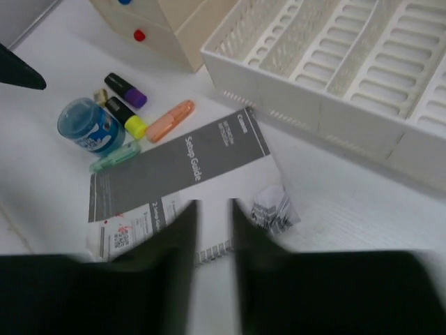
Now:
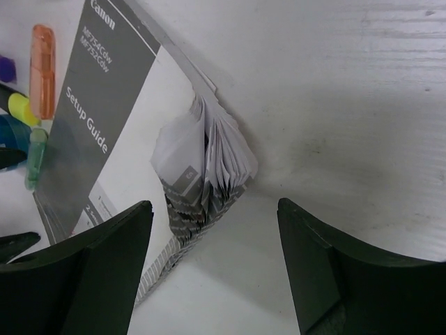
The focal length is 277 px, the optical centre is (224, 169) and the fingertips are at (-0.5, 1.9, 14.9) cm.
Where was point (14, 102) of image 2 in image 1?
[134, 121]
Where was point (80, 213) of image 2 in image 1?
[141, 205]
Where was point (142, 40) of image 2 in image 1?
[259, 146]
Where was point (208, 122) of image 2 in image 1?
[285, 195]
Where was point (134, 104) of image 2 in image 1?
[236, 167]
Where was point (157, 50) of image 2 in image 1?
[266, 154]
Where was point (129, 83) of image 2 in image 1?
[239, 158]
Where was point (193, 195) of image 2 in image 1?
[271, 217]
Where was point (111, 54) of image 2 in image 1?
[235, 141]
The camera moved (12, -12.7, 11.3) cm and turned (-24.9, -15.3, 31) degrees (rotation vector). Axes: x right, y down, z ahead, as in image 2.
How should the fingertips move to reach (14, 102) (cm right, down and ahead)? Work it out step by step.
In image 1: (134, 121)
Lens distortion: small
Corrected for the turn = (134, 121) rotated by (24.9, 15.3, -31) degrees = (155, 34)
Shift in x = 155 - 14 = 141 px
Pixels from centre = 155 - 224 = -69 px
Depth = (focal length * move right - pixels from centre * move ahead) / shift = (277 * 12 - (-69) * 11.3) / 141 = (3324 - (-779.7)) / 141 = 4103.7 / 141 = 29.1 cm
Right of the camera ≈ -22.4 cm
Down from the camera ≈ -7.2 cm
Offset = (right, down, depth) - fingertips = (-22.4, -7.2, 29.1) - (-0.5, 1.9, 14.9) = (-21.9, -9.1, 14.2) cm
Between the fingers? no
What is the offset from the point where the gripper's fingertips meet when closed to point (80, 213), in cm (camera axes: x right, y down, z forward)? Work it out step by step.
In image 1: (141, 205)
Lens distortion: small
Corrected for the turn = (141, 205) rotated by (24.9, 15.3, -31) degrees = (212, 106)
Shift in x = 212 - 80 = 132 px
Pixels from centre = 212 - 224 = -12 px
Depth = (focal length * move right - pixels from centre * move ahead) / shift = (277 * 12 - (-12) * 11.3) / 132 = (3324 - (-135.6)) / 132 = 3459.6 / 132 = 26.2 cm
Right of the camera ≈ -13.8 cm
Down from the camera ≈ 4.2 cm
Offset = (right, down, depth) - fingertips = (-13.8, 4.2, 26.2) - (-0.5, 1.9, 14.9) = (-13.3, 2.3, 11.3) cm
Between the fingers? no
